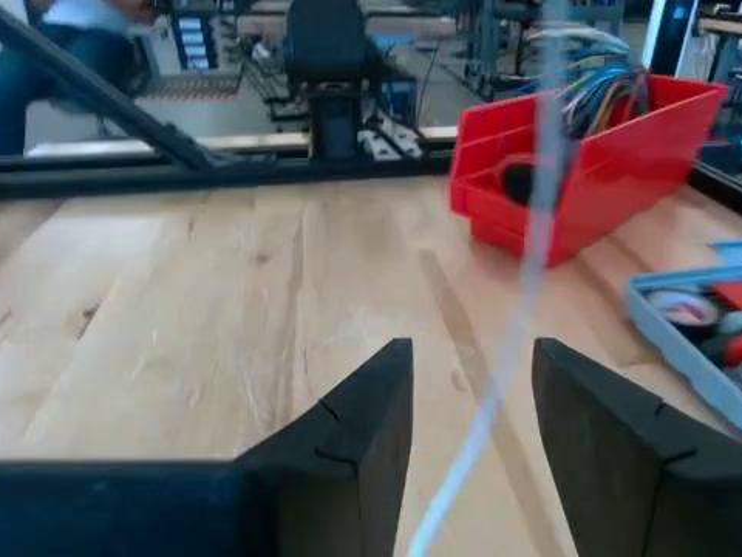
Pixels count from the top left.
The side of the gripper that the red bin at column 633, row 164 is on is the right.
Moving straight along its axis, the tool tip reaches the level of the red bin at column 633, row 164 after 30 centimeters.
